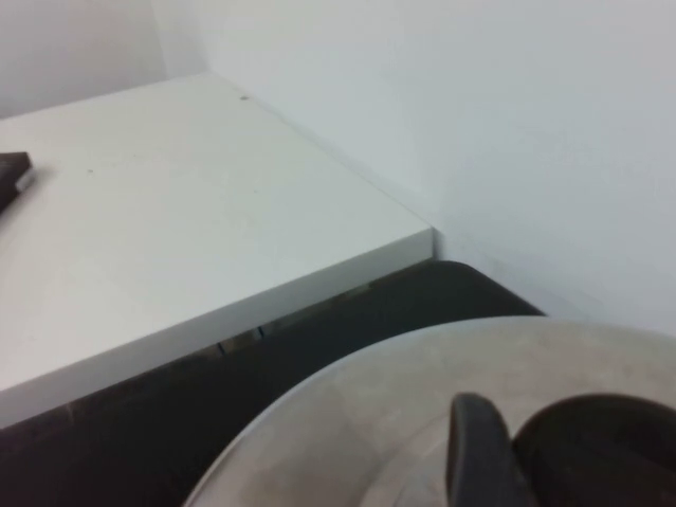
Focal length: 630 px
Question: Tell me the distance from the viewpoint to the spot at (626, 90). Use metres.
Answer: 0.351

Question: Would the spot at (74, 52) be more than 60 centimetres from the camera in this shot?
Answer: Yes.

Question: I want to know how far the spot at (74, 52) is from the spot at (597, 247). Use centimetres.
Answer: 93.1

